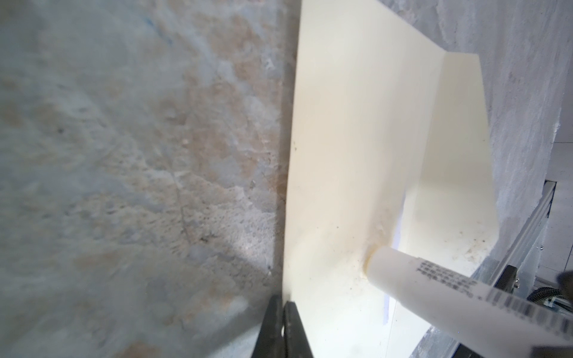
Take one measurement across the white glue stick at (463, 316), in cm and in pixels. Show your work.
Physical size ≈ 2.4 cm
Edge pixels: (455, 339), (478, 282)
Size in the image = √((478 − 455)² + (339 − 282)²) = 61 px
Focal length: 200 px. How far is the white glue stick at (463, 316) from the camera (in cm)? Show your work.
Depth = focal length × physical size / size in the image = 200 × 2.4 / 61 = 7.9 cm
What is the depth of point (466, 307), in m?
0.081
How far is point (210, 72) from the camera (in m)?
0.062
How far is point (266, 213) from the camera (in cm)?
8.1
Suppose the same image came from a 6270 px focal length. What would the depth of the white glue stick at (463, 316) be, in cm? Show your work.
Depth = focal length × physical size / size in the image = 6270 × 2.4 / 61 = 246.7 cm
